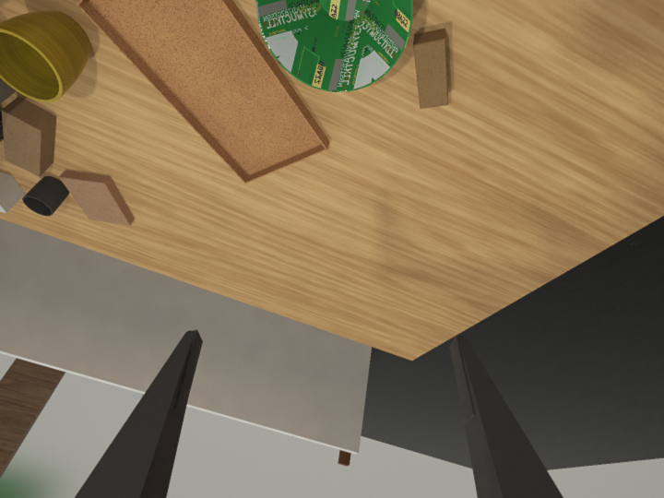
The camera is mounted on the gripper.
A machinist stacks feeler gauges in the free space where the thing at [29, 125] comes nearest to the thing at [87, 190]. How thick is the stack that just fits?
16 mm
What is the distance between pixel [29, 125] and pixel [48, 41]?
154 mm
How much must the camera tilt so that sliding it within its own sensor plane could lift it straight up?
38 degrees
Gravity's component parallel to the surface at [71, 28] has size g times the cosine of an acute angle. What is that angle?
15 degrees
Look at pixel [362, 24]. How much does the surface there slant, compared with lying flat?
58 degrees
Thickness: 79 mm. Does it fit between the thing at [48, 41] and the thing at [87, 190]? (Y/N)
Y
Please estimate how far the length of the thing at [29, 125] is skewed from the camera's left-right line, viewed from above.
56 degrees
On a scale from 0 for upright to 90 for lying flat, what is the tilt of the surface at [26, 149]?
90 degrees
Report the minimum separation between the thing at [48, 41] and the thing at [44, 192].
213 mm
